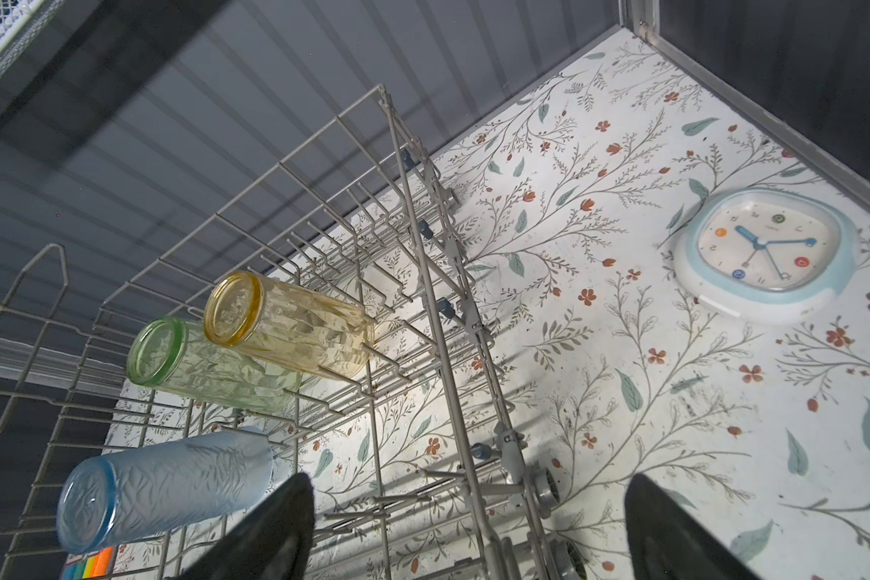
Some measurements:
Which way should the gripper drift, left or right, to bump into the blue tumbler? Return JSON.
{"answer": "left"}
Is it wrong to say that the clock sits left of the blue tumbler from the camera's point of view? Return JSON.
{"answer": "yes"}
Suppose the arm on whichever side of the frame is closer handles the clock. Is that the left-side arm? Return JSON.
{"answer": "no"}
If a horizontal line swept up the image from its bottom edge, which would it touch first, the blue tumbler or the clock? Return JSON.
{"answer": "the blue tumbler"}
